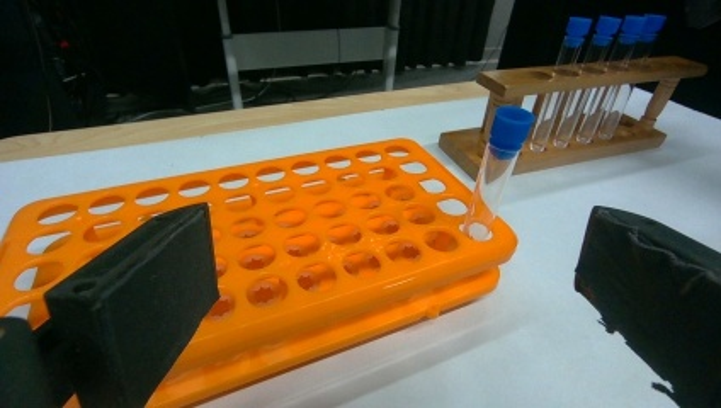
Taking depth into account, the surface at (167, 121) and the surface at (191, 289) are 16 inches apart.
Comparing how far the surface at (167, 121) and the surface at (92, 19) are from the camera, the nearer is the surface at (167, 121).
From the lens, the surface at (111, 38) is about 60 inches away.
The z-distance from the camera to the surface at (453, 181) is 9 inches.
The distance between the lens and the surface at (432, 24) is 91 inches.
